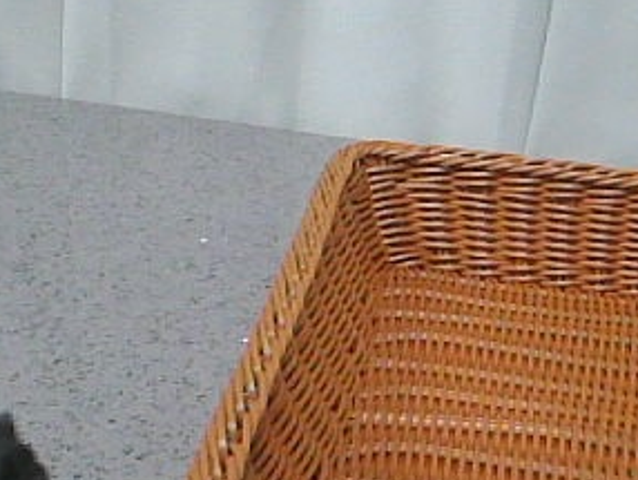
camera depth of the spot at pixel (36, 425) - 44.5 cm
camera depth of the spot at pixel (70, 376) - 47.6 cm
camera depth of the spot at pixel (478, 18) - 70.5 cm
